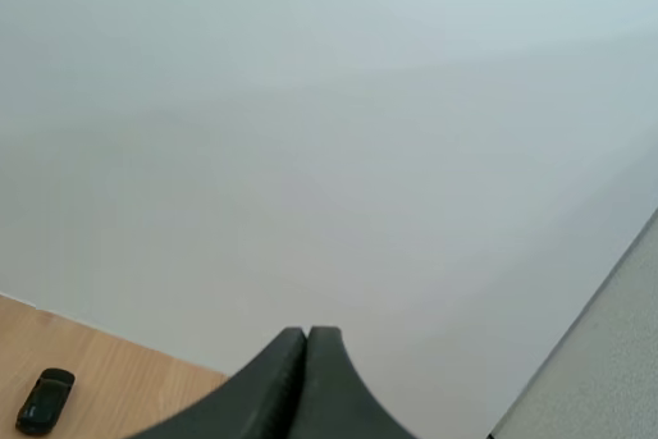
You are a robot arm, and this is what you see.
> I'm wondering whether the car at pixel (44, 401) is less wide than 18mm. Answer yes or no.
no
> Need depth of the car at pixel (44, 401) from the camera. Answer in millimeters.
around 393mm
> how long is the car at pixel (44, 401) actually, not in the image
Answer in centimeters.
around 6.0cm
